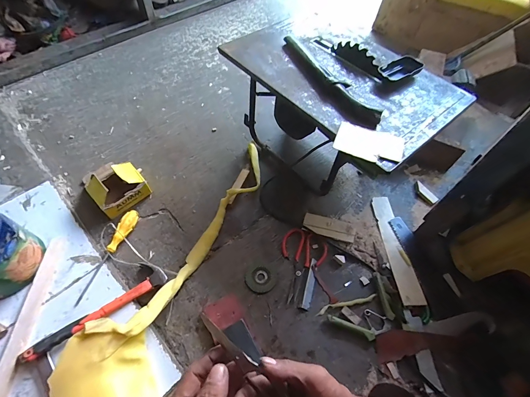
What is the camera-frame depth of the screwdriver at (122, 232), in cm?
63.0
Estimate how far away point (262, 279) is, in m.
0.628
